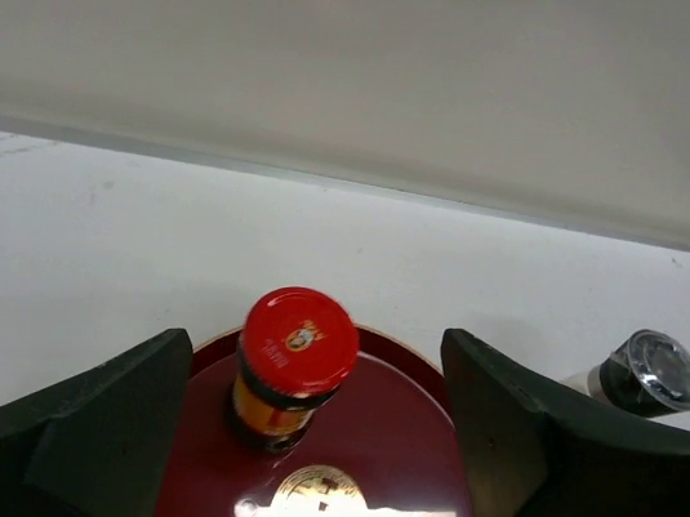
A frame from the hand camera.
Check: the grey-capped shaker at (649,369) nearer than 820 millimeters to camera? Yes
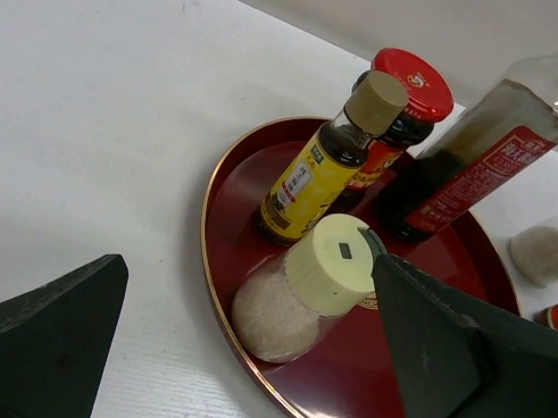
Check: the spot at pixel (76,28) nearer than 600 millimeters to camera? Yes
